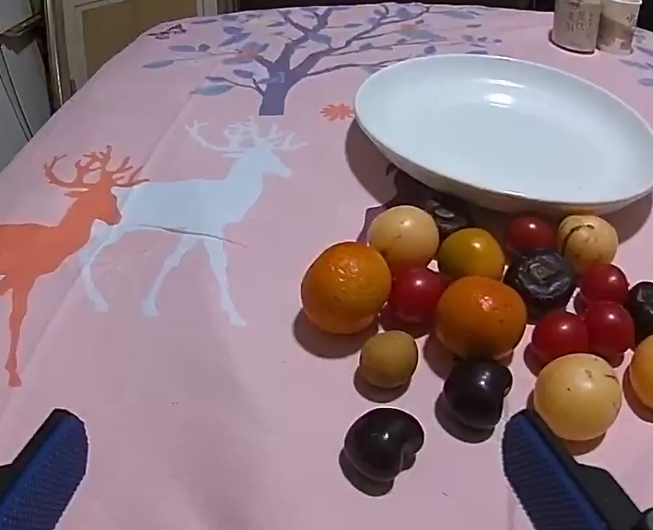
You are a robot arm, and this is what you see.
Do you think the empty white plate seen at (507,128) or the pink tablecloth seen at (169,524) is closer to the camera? The pink tablecloth
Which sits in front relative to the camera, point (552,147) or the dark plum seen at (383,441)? The dark plum seen at (383,441)
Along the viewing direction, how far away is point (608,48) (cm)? 59.2 cm
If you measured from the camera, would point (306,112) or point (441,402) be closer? Point (441,402)
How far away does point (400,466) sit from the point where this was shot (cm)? 19.5 cm
